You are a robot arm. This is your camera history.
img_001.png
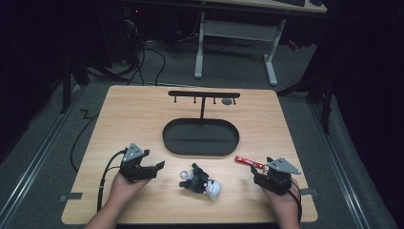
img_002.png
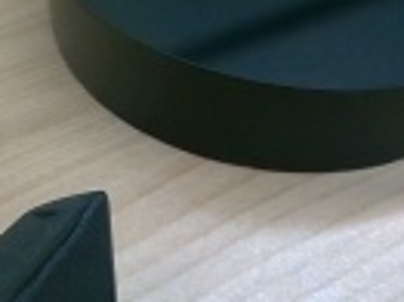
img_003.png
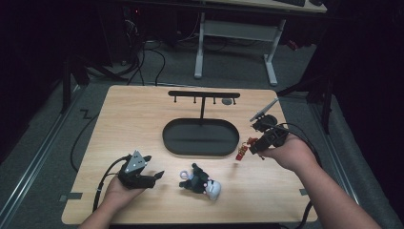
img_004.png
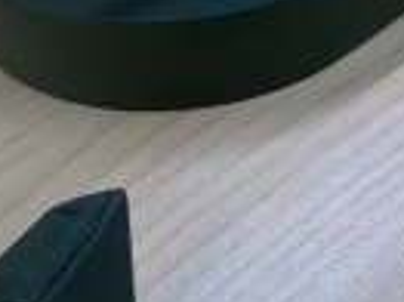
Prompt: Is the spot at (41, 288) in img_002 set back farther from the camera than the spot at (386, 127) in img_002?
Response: No

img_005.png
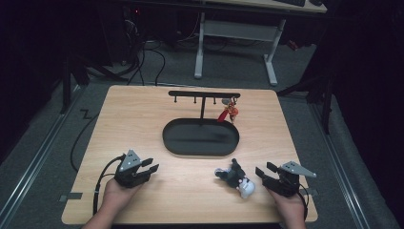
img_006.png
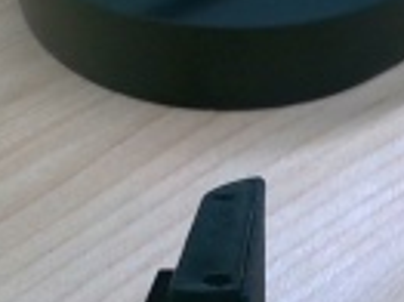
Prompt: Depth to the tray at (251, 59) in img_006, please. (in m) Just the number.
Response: 0.186

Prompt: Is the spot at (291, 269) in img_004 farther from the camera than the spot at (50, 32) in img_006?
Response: No

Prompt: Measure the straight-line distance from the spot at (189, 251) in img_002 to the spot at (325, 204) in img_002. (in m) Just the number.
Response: 0.038

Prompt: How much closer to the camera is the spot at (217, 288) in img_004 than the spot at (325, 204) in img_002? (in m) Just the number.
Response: 0.023

